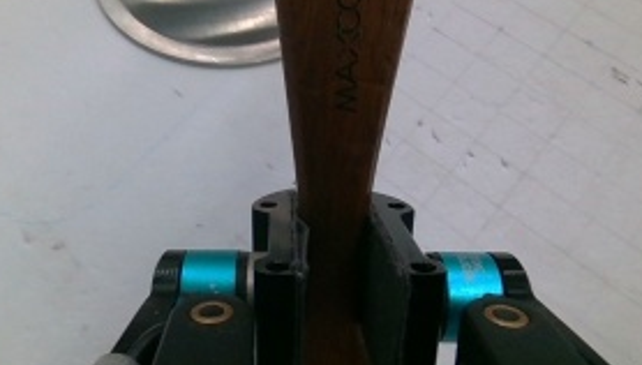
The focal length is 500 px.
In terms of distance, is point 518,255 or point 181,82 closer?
point 518,255

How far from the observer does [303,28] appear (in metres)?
0.08

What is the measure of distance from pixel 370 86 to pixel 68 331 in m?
0.16

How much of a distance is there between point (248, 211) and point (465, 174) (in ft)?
0.30

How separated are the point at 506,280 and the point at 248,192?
142mm

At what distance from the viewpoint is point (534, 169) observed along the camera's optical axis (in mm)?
219

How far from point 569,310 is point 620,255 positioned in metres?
0.03

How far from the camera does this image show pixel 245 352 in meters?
0.06

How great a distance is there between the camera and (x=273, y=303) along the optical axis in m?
0.07

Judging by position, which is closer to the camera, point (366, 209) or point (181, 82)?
point (366, 209)

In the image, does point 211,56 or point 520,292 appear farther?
point 211,56

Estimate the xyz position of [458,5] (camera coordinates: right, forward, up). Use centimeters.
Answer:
(6.7, 25.6, 8.6)

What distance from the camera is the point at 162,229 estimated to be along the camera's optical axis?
0.20 m

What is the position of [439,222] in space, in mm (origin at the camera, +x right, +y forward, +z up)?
(48, 207, -17)

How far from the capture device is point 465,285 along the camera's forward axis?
0.258 feet

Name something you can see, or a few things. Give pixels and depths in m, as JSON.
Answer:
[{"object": "brown handle", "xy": [347, 72], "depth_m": 0.079}]

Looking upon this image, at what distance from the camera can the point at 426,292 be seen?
76 millimetres

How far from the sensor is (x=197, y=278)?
80 millimetres
